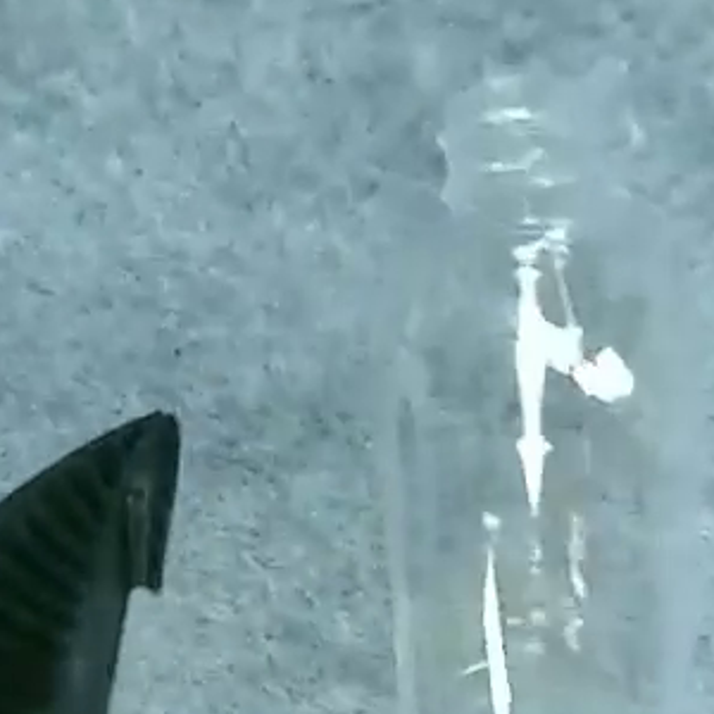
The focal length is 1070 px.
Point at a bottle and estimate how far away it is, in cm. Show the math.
Location: (539, 441)
Endpoints: (386, 443), (691, 443)
Apparent size = 691 - 386 = 305 px
Physical size ≈ 4.6 cm
Depth = focal length * physical size / apparent size = 1070 * 4.6 / 305 = 16.1 cm
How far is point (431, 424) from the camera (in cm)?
17.0
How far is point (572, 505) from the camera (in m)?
0.171
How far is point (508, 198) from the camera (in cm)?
15.0
